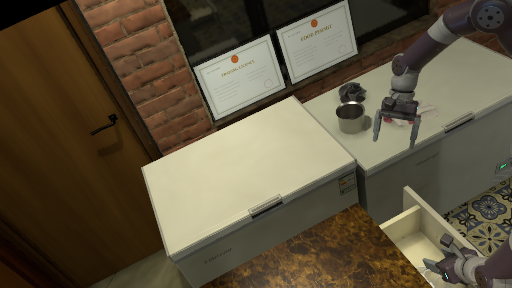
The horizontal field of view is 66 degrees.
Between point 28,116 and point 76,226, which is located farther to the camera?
point 76,226

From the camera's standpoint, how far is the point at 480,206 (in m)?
2.209

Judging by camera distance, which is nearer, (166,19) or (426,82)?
(166,19)

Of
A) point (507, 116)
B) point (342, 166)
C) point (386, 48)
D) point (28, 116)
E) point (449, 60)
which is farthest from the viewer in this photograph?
point (386, 48)

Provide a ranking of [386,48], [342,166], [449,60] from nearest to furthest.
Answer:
[342,166], [449,60], [386,48]

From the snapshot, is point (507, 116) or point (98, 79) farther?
point (507, 116)

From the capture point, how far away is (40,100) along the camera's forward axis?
1.705 m

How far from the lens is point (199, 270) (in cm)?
163.7

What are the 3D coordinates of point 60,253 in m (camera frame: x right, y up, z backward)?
(-1.096, -0.614, -2.214)

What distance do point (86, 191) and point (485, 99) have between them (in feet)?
6.532

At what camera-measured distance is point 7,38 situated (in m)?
1.526

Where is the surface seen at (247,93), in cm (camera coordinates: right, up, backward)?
(-4.4, 25.9, -202.7)

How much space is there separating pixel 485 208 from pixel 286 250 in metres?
1.534

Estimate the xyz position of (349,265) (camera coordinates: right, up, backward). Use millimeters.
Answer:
(267, -347, -1129)

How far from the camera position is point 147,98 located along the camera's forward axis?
1.797 metres

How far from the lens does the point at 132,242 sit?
2.385 meters

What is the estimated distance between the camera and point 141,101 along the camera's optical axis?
1796 mm

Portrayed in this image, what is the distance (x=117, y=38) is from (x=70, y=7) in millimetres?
197

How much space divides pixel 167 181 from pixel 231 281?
73.3 centimetres

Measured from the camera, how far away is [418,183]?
1.910 metres

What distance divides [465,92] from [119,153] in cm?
170.8

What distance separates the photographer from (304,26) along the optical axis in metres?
1.985

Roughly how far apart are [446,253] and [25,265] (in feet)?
6.582
